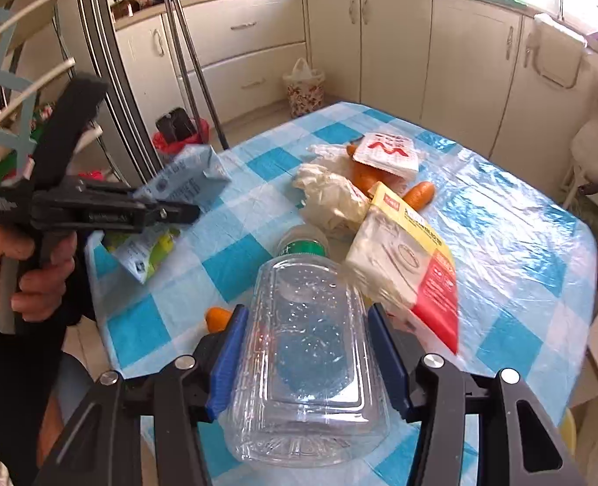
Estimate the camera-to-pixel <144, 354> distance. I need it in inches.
7.0
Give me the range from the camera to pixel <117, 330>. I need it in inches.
7.5
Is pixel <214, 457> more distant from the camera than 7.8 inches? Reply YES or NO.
NO
